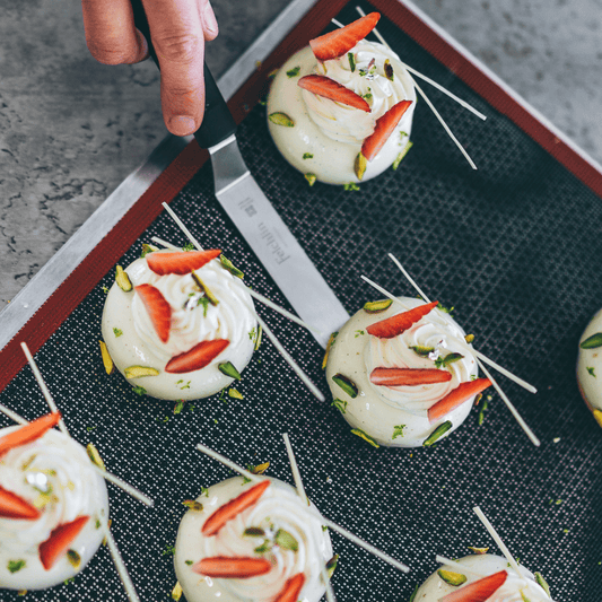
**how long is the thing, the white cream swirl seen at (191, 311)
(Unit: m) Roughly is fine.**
0.05 m

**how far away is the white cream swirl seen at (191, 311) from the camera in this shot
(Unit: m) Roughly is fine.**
0.38 m

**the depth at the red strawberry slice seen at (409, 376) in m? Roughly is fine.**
0.39 m

